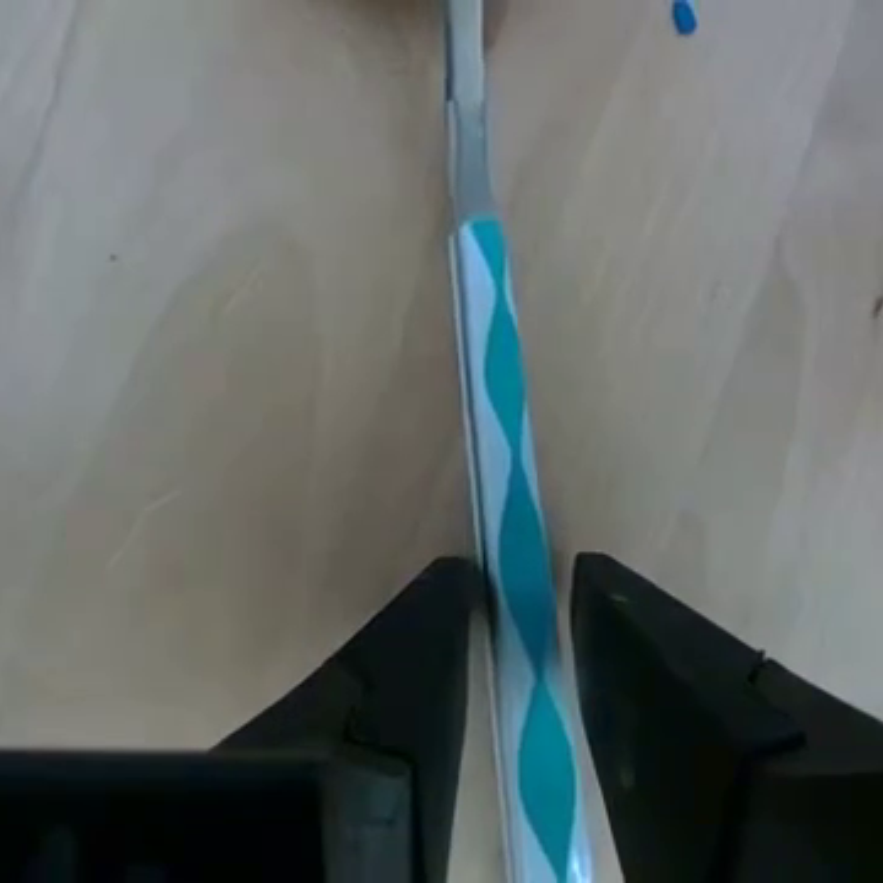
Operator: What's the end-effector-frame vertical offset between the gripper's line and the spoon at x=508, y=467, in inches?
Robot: up by 0.7in
